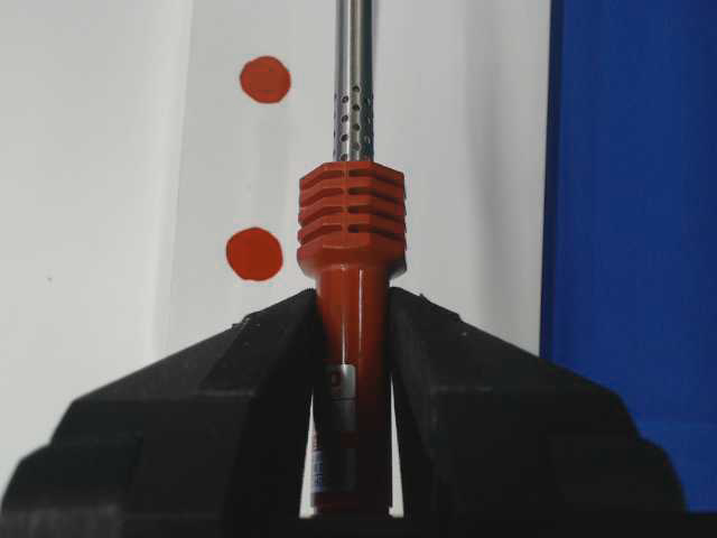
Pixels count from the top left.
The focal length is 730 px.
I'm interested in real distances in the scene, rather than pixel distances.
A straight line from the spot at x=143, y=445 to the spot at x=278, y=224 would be 18.4 cm long.
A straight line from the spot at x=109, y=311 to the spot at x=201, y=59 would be 9.5 cm long.
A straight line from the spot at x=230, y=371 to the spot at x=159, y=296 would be 17.8 cm long.
